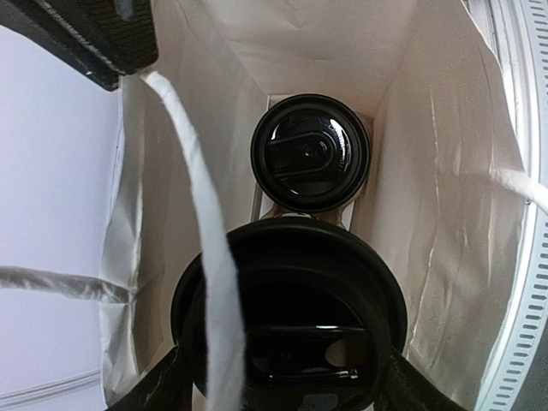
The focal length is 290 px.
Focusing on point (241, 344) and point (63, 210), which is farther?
point (63, 210)

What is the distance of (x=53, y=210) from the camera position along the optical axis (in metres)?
0.533

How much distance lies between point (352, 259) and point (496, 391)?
12.52 inches

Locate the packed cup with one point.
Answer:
[311, 154]

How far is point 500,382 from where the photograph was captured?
21.7 centimetres

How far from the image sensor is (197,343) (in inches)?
3.26

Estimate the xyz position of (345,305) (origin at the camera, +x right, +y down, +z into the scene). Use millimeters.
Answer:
(19, 27, 78)

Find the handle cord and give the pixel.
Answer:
(214, 282)

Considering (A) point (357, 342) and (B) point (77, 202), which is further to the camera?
(B) point (77, 202)

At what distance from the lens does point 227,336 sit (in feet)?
0.264

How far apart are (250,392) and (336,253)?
0.055 meters

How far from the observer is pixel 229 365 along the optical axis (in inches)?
3.24

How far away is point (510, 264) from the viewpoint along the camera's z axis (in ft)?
0.742

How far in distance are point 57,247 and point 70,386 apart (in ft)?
1.303

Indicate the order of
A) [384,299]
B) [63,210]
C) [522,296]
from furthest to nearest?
1. [63,210]
2. [522,296]
3. [384,299]

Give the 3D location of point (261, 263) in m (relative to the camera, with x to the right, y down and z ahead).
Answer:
(-0.005, 0.015, 0.081)

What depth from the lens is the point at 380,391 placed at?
6.8 centimetres

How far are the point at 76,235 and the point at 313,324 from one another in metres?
0.722

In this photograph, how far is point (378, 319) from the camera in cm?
7.4
